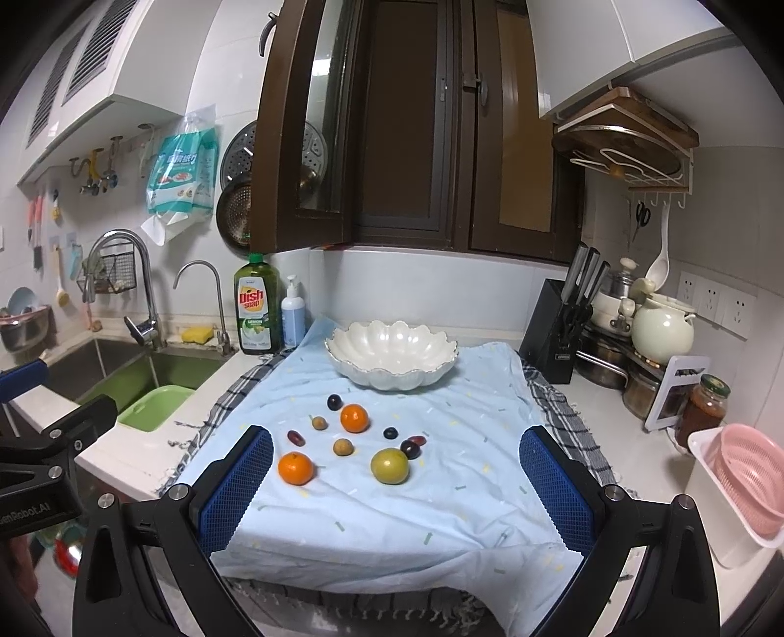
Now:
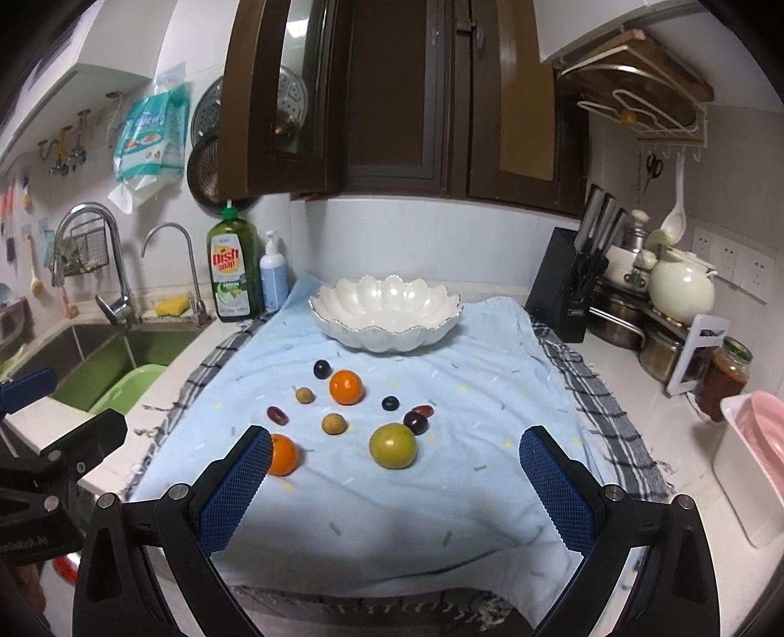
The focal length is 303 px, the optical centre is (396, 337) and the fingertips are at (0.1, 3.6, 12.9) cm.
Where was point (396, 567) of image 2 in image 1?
[387, 561]
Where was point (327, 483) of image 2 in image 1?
[335, 492]
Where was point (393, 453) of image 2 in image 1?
[389, 471]
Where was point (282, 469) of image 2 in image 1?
[299, 480]
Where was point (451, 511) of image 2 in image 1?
[433, 518]
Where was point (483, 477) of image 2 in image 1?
[462, 494]
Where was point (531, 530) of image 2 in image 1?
[496, 537]
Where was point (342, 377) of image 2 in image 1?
[351, 409]
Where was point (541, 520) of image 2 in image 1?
[506, 529]
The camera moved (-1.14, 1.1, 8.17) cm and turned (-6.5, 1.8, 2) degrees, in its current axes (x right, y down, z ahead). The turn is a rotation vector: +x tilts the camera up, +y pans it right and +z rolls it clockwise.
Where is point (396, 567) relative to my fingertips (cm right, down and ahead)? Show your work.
Match in image 1: (387, 561)
Lens distortion: noticeable, but triangulation still works here
Corrected for the turn = (387, 561) rotated by (6.5, -1.8, -2) degrees = (385, 512)
Parallax in y = 512 - 567 = -55 px
Pixels from centre = 512 - 337 = 175 px
Depth = (focal length * move down - pixels from centre * move ahead) / parallax = (303 * 1.1 - 175 * 8.17) / (-55) = (333.3 - 1429.75) / (-55) = -1096.45 / (-55) = 19.9 cm
Right of the camera: about 0.0 cm
Down from the camera: about 19.1 cm
From the fingertips = (right, down, depth) - fingertips = (0.0, 19.1, 19.9) - (0.1, 3.6, 12.9) = (-0.1, 15.5, 7.0) cm
Between the fingers? no
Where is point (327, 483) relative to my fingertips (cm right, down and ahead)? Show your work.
Match in image 1: (335, 492)
Lens distortion: too large to triangulate
Estimated depth: about 26.9 cm
Right of the camera: about -6.8 cm
Down from the camera: about 14.5 cm
From the fingertips = (right, down, depth) - fingertips = (-6.8, 14.5, 26.9) - (0.1, 3.6, 12.9) = (-6.9, 10.9, 14.0) cm
Between the fingers? no
